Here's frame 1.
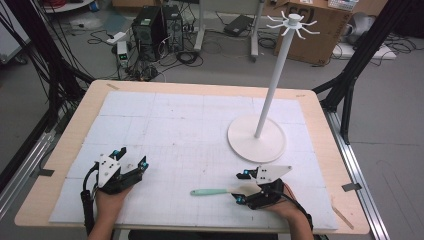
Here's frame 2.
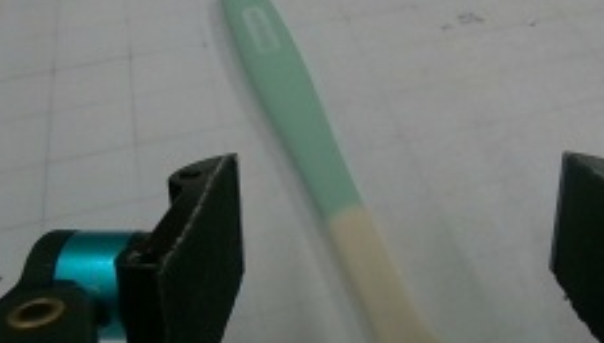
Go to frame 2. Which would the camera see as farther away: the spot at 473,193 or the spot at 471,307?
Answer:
The spot at 473,193
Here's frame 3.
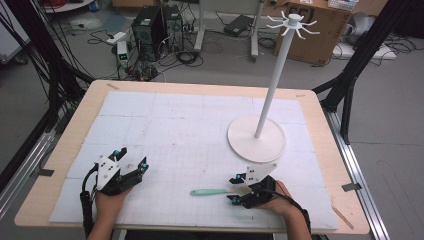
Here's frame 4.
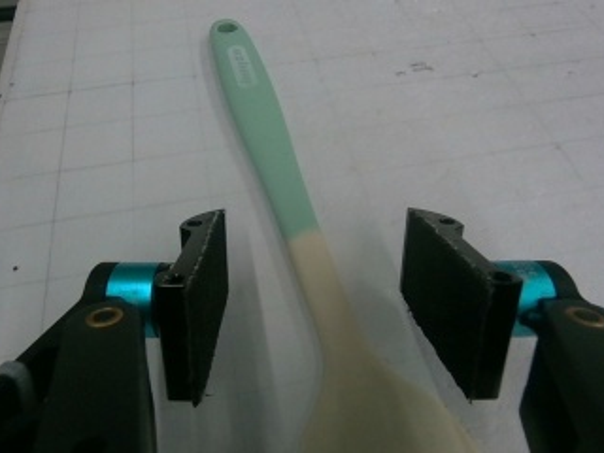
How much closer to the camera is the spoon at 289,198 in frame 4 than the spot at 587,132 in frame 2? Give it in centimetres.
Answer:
2.9cm
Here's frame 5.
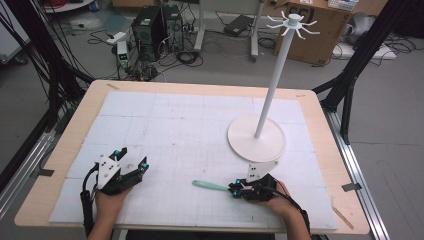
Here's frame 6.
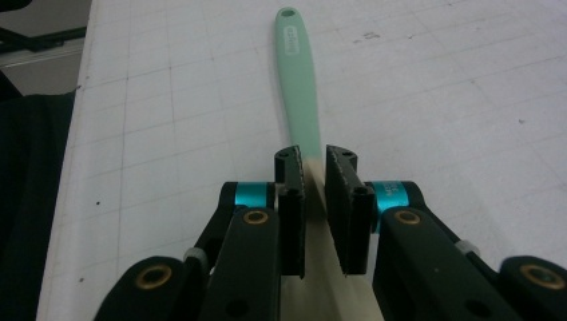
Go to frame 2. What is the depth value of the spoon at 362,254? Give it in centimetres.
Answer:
Approx. 13.5cm
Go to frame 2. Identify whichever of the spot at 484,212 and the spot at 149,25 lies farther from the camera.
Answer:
The spot at 149,25
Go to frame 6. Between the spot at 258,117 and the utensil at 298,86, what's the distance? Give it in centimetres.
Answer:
Approx. 2.4cm
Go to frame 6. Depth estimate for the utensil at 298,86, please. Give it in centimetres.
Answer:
Approx. 13.9cm
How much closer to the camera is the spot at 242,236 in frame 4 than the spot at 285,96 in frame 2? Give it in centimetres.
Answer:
4.7cm
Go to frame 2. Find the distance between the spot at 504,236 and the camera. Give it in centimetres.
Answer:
Approx. 13.6cm
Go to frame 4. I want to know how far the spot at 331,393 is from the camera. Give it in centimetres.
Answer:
Approx. 9.8cm
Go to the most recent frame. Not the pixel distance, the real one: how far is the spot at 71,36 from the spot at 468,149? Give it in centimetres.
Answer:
Approx. 139.3cm
